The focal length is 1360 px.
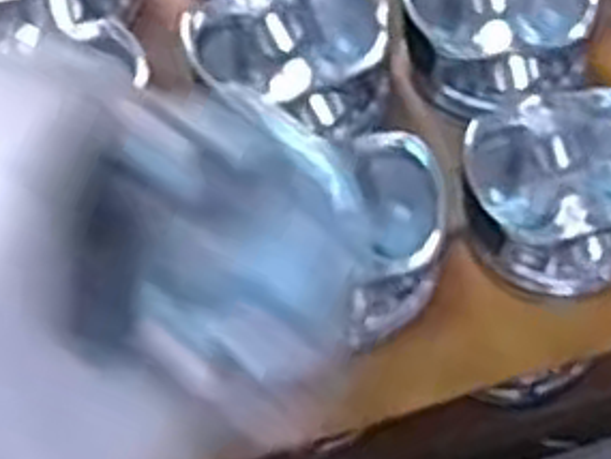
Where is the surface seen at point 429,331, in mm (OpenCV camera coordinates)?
(49, 40, 537)

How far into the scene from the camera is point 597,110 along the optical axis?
53.1cm

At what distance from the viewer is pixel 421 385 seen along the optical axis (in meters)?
0.534

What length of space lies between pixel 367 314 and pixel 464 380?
4.8 centimetres

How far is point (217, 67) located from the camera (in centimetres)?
57.9

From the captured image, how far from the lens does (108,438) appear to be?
0.292 metres

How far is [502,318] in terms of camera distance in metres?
0.542

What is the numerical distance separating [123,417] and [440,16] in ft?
1.112

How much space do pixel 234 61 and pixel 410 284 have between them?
126 millimetres

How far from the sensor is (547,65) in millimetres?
571

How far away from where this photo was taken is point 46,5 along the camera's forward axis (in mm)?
589

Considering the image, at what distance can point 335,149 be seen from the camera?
52.9 centimetres

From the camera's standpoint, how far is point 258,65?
0.581m

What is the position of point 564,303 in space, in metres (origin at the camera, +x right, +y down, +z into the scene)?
(0.106, 0.030, 0.552)

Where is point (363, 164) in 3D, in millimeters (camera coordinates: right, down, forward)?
(23, -25, 532)
